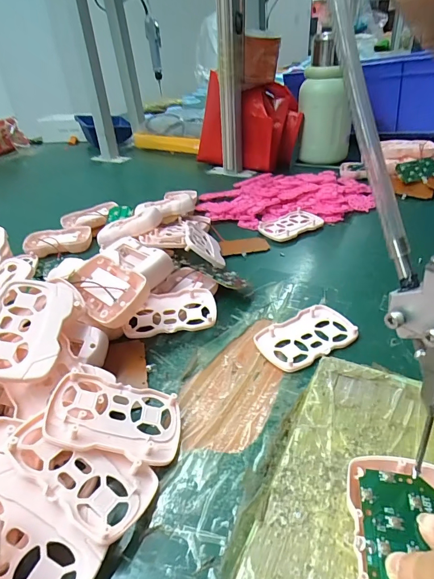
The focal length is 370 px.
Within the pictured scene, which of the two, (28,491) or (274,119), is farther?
(274,119)

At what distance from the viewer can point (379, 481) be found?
192mm

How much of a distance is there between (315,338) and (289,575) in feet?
0.629

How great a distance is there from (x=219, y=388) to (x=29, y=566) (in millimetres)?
161

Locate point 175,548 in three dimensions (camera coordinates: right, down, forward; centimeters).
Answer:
(-2.3, 14.4, 20.8)

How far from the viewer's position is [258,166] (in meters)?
0.723

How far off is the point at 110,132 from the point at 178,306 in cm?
65.3

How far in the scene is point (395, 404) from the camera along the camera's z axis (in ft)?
0.807

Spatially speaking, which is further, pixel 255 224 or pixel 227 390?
pixel 255 224

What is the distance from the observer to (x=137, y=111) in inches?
37.07

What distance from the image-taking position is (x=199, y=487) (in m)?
0.237

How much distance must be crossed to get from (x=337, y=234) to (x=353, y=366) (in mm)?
272

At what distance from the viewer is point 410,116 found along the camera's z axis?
0.817 metres

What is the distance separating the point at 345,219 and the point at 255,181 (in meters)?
0.191

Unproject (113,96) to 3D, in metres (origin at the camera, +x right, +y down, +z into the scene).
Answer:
(-0.265, -0.491, 0.957)

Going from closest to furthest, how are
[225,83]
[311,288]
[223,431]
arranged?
[223,431], [311,288], [225,83]

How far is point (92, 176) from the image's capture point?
87.4 centimetres

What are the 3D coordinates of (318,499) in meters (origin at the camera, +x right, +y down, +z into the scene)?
(0.055, 0.113, 0.203)

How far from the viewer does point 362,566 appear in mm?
162

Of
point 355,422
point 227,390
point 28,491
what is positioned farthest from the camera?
point 227,390

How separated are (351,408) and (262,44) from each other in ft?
1.876

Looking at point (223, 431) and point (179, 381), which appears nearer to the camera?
point (223, 431)

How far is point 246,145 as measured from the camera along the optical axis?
2.325 feet
